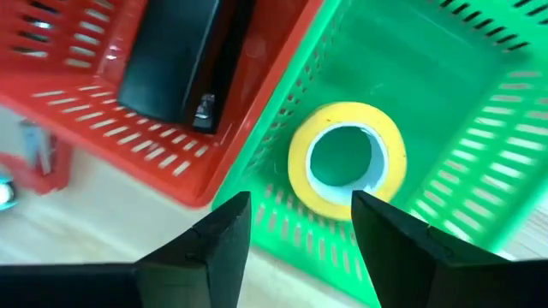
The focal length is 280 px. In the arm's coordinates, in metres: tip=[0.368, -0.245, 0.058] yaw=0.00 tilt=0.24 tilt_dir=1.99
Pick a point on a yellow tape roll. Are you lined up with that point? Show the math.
Yellow tape roll: at (326, 198)
Going straight down, the gripper lands at: (305, 181)
Offset right in the picture ≈ 0.011 m
Offset up in the picture ≈ -0.010 m
Picture right, in the arm's axes = (cos(yaw), sin(yaw)) = (cos(0.00), sin(0.00)) = (1.000, 0.000)
Picture up, in the arm's axes = (-sin(yaw), cos(yaw)) = (0.000, 1.000)
Move = offset right * picture right + offset up * picture up = 0.011 * (1.000, 0.000) + (-0.010) * (0.000, 1.000) = (0.011, -0.010) m
Goal = tip + move = (0.368, -0.245) + (0.011, -0.010) = (0.379, -0.255) m
Distance to move = sqrt(0.011^2 + (-0.010)^2) = 0.015 m
Lined up (within 0.02 m)? 0.015 < 0.02, so yes
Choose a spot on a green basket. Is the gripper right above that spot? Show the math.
Green basket: at (438, 60)
Going straight down, the gripper lands at: (305, 181)
Offset right in the picture ≈ 0.072 m
Offset up in the picture ≈ 0.063 m
Picture right, in the arm's axes = (cos(yaw), sin(yaw)) = (cos(0.00), sin(0.00)) = (1.000, 0.000)
Picture up, in the arm's axes = (-sin(yaw), cos(yaw)) = (0.000, 1.000)
Move = offset right * picture right + offset up * picture up = 0.072 * (1.000, 0.000) + 0.063 * (0.000, 1.000) = (0.072, 0.063) m
Goal = tip + move = (0.368, -0.245) + (0.072, 0.063) = (0.440, -0.182) m
Distance to move = sqrt(0.072^2 + 0.063^2) = 0.096 m
Lined up (within 0.02 m)? 0.096 >= 0.02, so no
